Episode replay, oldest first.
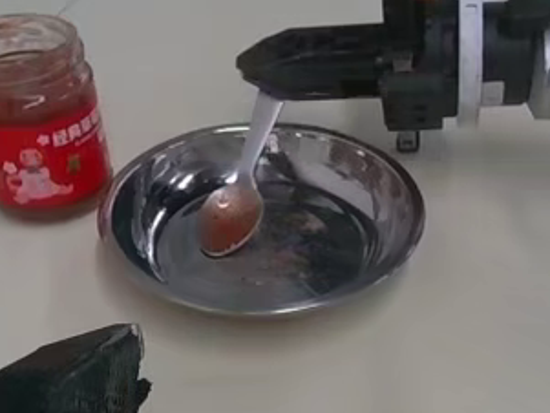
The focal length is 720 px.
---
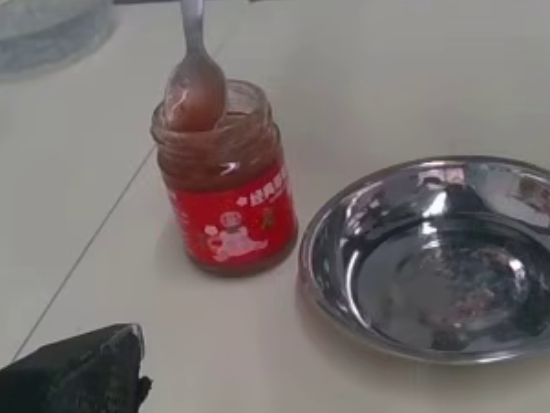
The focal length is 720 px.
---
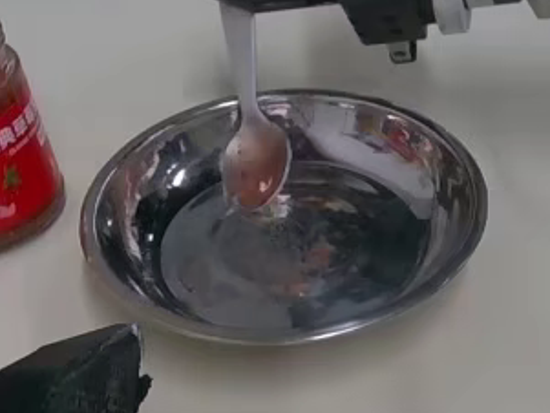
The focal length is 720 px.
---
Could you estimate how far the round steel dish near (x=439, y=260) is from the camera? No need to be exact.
The scene depth at the round steel dish near (x=439, y=260) is 23 cm.
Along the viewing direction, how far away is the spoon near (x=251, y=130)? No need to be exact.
The scene depth at the spoon near (x=251, y=130) is 29 cm.
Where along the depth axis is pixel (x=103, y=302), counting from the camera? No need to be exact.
Measured from the camera, pixel (x=103, y=302) is 25 cm away.
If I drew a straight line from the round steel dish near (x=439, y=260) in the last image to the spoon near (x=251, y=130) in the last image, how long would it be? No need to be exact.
From the round steel dish near (x=439, y=260) in the last image to the spoon near (x=251, y=130) in the last image it is 10 cm.
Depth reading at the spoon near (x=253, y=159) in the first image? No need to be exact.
Seen from the camera, the spoon near (x=253, y=159) in the first image lies at a depth of 36 cm.
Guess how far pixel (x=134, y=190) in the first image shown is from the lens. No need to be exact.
The distance between the camera and pixel (x=134, y=190) in the first image shown comes out to 34 cm.
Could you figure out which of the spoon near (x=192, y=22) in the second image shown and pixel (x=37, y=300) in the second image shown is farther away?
Of the spoon near (x=192, y=22) in the second image shown and pixel (x=37, y=300) in the second image shown, the one sitting further away is pixel (x=37, y=300) in the second image shown.
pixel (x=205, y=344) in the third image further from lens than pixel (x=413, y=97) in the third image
no
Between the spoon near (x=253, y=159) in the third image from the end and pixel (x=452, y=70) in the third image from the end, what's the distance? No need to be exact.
The spoon near (x=253, y=159) in the third image from the end and pixel (x=452, y=70) in the third image from the end are 10 cm apart.
